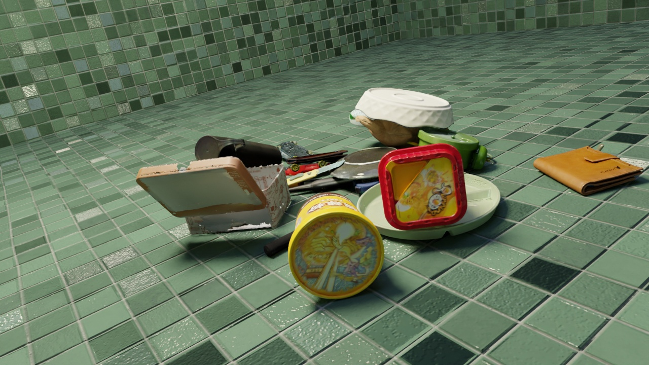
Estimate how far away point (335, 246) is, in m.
0.561
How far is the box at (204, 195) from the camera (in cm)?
81.7
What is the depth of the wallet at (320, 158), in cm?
105.7
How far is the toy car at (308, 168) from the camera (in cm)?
102.2
